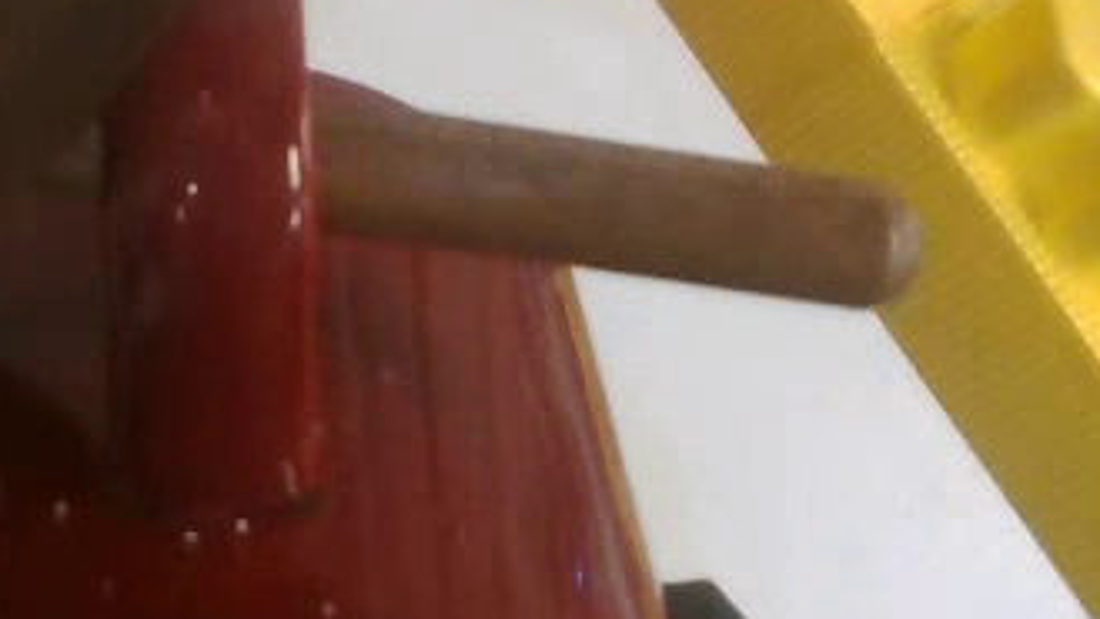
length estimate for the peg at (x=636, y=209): 0.042m
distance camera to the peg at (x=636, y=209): 0.141m
